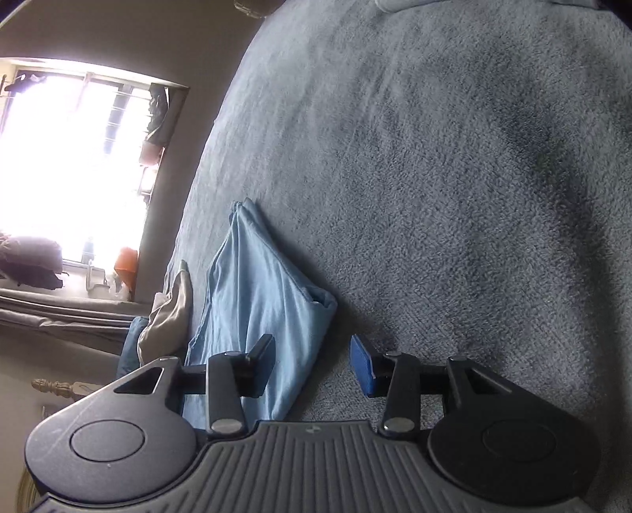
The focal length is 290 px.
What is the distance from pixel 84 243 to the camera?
2.021 m

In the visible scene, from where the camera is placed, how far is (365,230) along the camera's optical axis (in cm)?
17.5

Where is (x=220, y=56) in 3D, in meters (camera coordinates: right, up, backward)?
(-0.489, 1.134, -1.201)

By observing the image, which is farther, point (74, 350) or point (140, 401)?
point (74, 350)

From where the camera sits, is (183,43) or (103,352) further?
(103,352)

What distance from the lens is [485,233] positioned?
4.29 inches

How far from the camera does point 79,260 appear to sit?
205.0cm

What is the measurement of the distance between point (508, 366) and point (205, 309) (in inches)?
16.40

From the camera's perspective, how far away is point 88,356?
57.99 inches

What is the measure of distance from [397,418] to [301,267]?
0.172 metres

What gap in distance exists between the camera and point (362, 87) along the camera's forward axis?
0.640 feet

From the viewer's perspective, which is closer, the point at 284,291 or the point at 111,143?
the point at 284,291

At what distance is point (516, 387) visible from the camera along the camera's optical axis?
0.209 feet

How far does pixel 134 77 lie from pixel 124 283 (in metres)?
1.453

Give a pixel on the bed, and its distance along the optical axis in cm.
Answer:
(434, 157), 13.5 cm

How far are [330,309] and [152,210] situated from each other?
1697 mm

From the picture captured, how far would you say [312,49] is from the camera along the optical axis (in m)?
0.289

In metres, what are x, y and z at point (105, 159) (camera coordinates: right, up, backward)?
(-1.648, 0.889, -1.799)
